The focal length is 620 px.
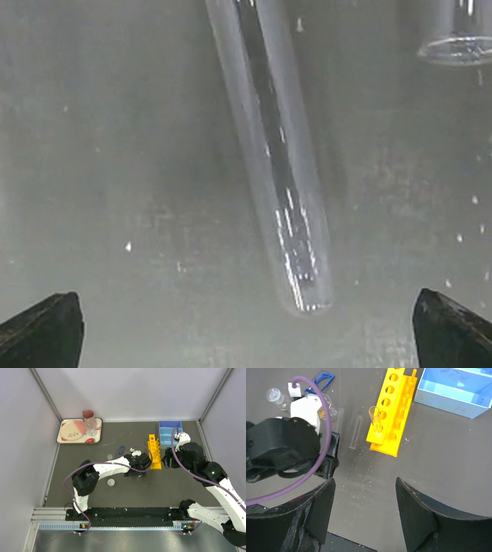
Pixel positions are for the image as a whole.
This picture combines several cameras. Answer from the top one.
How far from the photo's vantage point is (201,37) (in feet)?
0.526

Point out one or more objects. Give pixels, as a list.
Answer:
- glass tube (257, 85)

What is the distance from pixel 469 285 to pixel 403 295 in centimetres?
2.1

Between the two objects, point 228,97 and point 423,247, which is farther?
point 423,247

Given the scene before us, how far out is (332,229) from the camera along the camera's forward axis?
0.183 metres

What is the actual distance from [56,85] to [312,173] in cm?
7.3

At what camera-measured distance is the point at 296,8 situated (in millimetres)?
159

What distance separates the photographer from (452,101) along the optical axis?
0.170 m

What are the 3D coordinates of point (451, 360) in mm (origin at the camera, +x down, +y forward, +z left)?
(34, 118, -40)

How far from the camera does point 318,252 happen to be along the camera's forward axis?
185 mm

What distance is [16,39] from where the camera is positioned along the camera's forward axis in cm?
15.8

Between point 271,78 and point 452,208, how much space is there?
6.6cm

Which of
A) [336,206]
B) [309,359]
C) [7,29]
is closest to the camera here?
[7,29]

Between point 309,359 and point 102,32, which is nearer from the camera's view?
point 102,32

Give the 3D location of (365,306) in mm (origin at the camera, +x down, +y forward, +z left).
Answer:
(39, 194, -37)

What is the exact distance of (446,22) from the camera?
162 millimetres

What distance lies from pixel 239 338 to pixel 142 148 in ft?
0.227

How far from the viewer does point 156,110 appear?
167 millimetres
